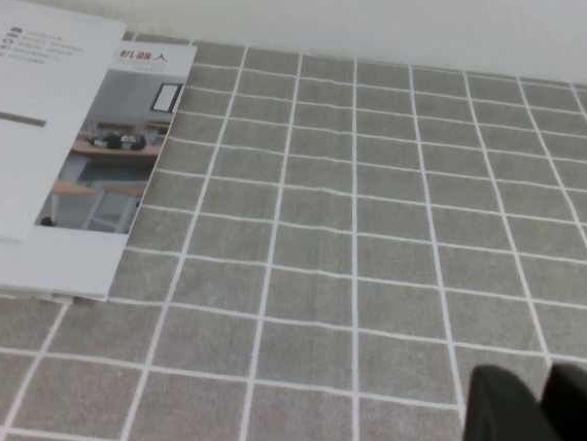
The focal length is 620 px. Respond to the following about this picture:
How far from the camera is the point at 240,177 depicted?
1.372 feet

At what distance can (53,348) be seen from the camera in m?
0.298

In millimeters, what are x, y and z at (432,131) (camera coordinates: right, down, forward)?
(107, -69, 490)

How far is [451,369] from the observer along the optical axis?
0.320m

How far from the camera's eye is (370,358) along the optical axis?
0.319 meters

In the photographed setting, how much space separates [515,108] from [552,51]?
0.266ft

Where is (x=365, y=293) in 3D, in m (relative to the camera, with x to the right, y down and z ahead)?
(0.040, 0.041, 0.352)

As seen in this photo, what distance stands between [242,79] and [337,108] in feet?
0.269

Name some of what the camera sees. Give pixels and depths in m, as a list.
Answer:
- book (37, 157): 0.386 m

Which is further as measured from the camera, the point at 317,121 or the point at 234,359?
the point at 317,121

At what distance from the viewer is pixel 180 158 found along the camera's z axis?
0.425 metres

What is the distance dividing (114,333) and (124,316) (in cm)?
1.1

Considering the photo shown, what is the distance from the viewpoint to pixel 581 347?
1.122ft

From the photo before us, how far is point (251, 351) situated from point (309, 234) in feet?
0.317

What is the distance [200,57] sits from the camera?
0.533 m

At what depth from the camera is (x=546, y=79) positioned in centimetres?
57.9

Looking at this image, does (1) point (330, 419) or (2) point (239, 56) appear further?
(2) point (239, 56)
